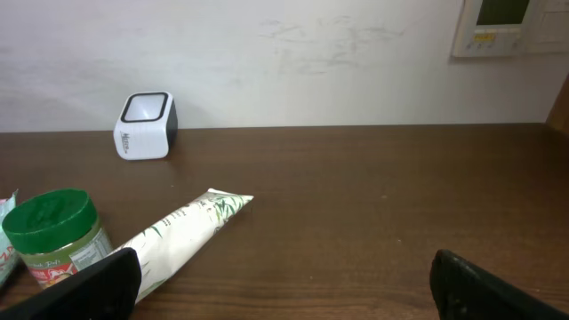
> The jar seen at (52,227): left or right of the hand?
left
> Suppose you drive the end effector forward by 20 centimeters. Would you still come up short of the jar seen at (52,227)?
no
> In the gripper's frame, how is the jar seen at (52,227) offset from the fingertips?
left: 19.6 centimeters, down: 8.2 centimeters and forward: 12.3 centimeters
